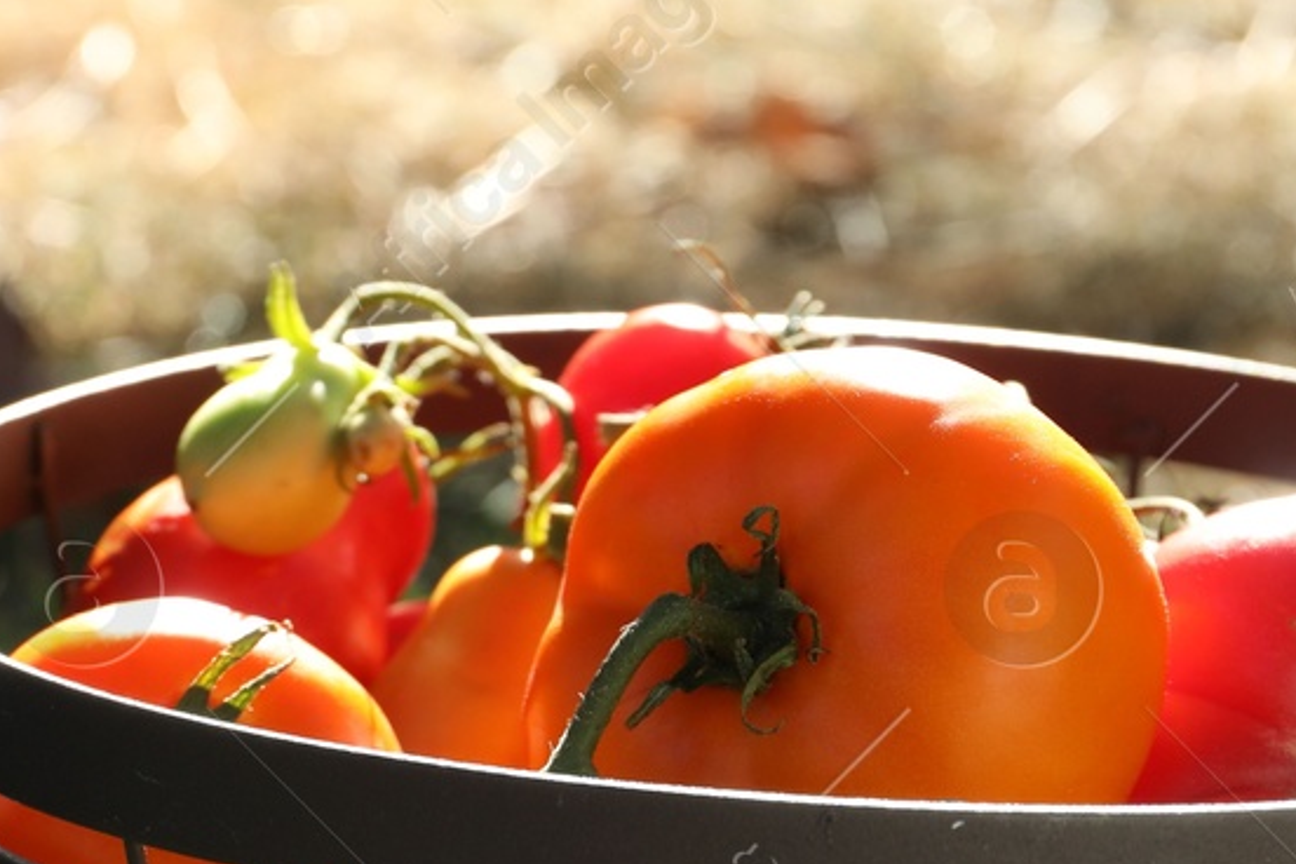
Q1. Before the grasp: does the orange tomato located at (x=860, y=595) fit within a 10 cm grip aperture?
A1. yes

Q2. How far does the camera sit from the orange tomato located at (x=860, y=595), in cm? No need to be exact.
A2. 60 cm

